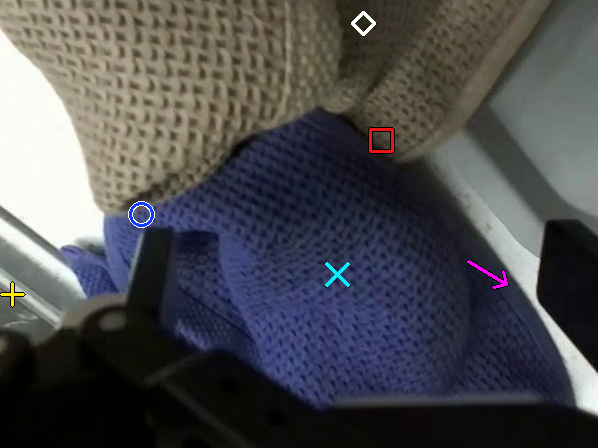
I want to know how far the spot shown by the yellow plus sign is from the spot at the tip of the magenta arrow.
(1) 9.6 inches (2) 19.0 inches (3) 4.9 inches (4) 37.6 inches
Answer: 1
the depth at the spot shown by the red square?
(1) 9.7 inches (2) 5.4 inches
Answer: 1
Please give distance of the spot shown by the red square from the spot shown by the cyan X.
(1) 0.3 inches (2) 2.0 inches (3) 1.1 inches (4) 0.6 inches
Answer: 2
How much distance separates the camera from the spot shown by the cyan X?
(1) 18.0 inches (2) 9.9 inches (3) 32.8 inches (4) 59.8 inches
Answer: 2
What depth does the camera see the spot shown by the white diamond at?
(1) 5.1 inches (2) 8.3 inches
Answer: 2
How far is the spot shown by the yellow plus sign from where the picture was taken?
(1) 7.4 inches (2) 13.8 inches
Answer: 2
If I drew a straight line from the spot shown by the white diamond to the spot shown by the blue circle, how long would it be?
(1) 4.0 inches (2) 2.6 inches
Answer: 1
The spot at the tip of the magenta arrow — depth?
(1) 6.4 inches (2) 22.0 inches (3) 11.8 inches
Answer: 3
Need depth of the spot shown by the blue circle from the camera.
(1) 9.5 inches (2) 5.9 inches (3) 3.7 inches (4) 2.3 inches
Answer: 1
